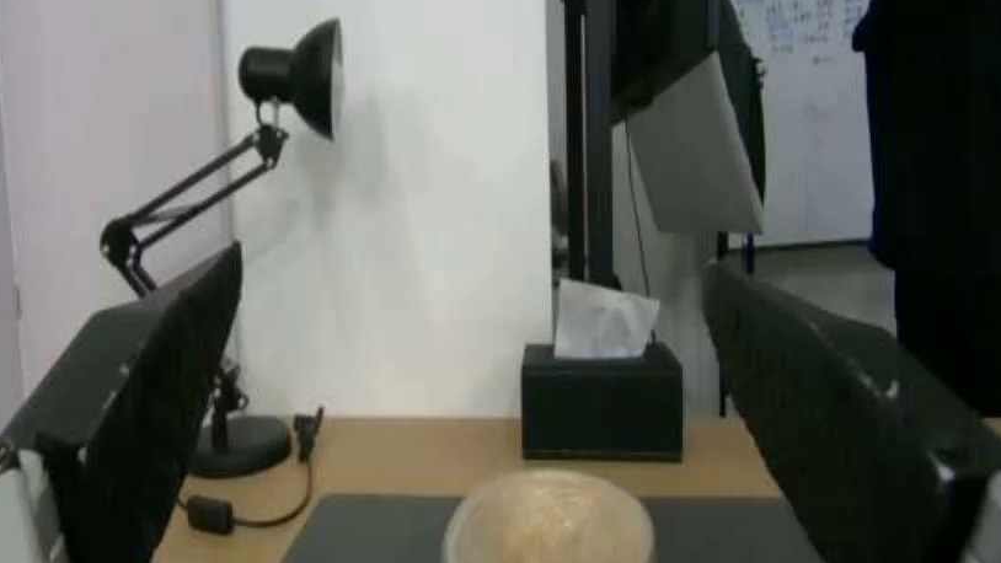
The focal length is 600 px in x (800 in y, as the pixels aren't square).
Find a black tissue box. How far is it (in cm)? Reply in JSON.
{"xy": [615, 411], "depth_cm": 76.0}
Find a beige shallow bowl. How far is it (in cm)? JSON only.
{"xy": [549, 548], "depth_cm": 51.6}
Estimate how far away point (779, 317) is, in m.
0.102
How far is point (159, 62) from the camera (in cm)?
99.0
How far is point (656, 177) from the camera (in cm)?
214.7
